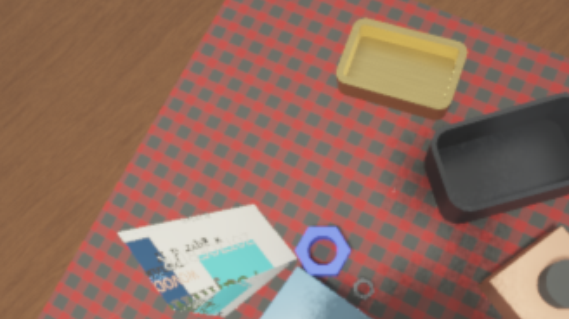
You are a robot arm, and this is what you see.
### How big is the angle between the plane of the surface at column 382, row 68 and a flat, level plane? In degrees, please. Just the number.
0

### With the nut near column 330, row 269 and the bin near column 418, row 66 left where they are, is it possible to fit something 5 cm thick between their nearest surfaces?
Yep

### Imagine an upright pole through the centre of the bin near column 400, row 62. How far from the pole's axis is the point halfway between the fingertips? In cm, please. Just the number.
22

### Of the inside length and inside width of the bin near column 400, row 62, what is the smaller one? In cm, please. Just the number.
4

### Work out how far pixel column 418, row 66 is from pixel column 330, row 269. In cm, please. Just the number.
16

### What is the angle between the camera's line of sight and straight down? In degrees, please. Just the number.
20

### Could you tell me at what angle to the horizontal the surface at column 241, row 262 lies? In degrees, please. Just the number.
60

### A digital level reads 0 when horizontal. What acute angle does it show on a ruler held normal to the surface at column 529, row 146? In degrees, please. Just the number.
90

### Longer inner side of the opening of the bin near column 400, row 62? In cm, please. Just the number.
7

